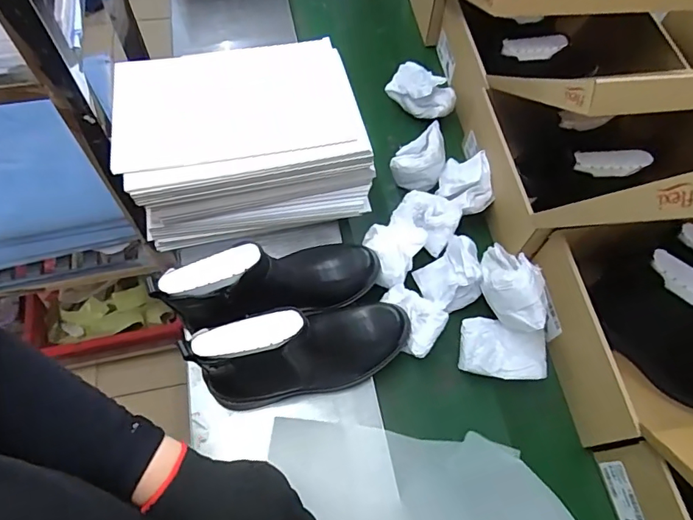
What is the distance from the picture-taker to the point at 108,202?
0.811 m

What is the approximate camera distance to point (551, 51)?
2.403 feet

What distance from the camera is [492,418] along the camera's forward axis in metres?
0.641

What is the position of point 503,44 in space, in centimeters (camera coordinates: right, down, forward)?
(24.2, -33.2, 72.8)

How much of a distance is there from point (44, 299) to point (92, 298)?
5.10 inches

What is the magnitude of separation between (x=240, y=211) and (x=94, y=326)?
0.725m

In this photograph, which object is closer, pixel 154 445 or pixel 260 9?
pixel 154 445

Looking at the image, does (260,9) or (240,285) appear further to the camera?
(260,9)

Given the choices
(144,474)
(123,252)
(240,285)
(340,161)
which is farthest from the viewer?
(123,252)

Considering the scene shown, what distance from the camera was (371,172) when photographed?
0.640 meters

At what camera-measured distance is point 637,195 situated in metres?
0.418

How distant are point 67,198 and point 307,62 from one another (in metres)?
0.467

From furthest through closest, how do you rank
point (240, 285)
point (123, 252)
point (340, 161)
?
point (123, 252) → point (340, 161) → point (240, 285)

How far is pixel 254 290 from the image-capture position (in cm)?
53.6

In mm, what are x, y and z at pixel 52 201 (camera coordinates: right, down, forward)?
(-495, -99, 797)

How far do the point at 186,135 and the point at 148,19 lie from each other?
1.549 m

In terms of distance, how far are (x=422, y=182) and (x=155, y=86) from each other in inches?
16.46

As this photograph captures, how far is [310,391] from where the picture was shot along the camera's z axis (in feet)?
1.892

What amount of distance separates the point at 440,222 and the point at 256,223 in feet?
0.860

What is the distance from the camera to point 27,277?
90.7 centimetres

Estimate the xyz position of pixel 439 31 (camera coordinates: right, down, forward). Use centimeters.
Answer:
(17.8, -43.5, 90.2)

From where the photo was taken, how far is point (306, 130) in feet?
2.438

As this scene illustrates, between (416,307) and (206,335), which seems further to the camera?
(416,307)
